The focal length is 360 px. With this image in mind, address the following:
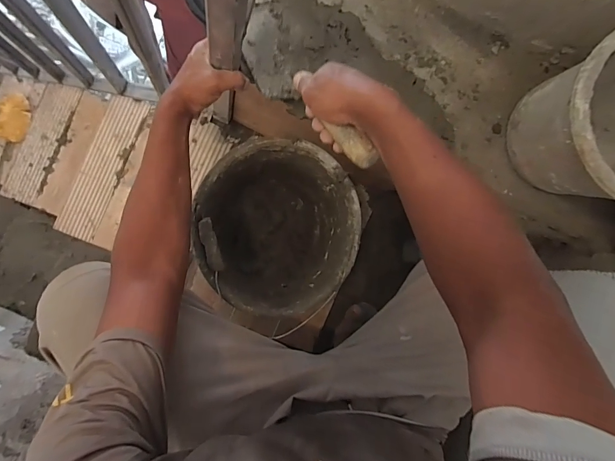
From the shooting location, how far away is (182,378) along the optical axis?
1.438 ft

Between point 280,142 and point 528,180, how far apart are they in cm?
42.2

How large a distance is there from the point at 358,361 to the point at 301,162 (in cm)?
35.1

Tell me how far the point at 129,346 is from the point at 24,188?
3.459ft

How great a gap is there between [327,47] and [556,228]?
0.56 m

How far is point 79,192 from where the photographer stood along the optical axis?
91.1 cm

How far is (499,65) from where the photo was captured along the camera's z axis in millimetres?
644

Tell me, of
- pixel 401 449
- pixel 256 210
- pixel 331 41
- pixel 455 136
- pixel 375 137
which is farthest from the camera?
pixel 256 210

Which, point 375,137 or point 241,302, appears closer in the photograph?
point 375,137

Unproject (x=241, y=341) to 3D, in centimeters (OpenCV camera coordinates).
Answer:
(-9.9, 16.4, 52.6)

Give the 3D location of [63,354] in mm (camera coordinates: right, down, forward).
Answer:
(-298, 151, 419)

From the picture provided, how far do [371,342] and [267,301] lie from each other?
0.18 m

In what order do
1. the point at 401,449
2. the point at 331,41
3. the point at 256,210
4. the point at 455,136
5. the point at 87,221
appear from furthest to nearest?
1. the point at 87,221
2. the point at 256,210
3. the point at 455,136
4. the point at 331,41
5. the point at 401,449

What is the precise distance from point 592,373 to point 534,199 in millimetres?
496

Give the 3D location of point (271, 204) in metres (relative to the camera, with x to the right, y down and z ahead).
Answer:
(-0.078, -0.054, 0.760)

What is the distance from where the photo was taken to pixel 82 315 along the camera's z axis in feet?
1.42

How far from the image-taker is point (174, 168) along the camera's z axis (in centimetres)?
45.4

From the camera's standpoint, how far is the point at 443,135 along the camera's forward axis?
24.16 inches

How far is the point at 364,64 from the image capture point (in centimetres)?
56.9

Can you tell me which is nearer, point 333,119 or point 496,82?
point 333,119

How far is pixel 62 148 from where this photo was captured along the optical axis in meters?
1.08

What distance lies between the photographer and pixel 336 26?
56.2 centimetres
